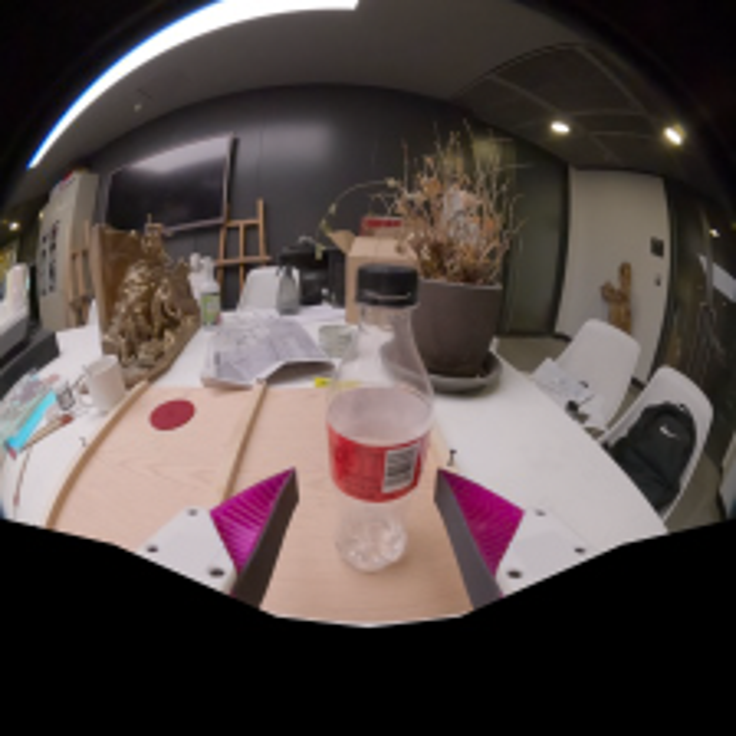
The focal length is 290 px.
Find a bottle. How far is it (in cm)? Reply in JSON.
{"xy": [379, 399], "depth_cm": 14.1}
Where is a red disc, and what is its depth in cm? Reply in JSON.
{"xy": [172, 415], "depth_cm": 38.9}
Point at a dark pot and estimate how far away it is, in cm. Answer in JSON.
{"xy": [455, 326], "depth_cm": 48.1}
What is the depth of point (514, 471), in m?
0.329
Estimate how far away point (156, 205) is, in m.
1.690
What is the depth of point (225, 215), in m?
1.934
